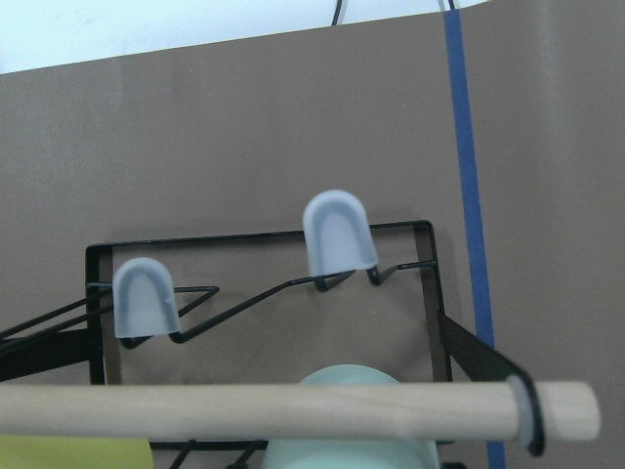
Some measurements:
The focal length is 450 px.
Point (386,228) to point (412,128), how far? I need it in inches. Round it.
3
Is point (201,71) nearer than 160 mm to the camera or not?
No
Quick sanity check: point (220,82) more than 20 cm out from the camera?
Yes
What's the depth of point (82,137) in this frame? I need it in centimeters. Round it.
34
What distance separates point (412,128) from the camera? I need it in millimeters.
310
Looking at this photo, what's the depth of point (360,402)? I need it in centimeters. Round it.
13
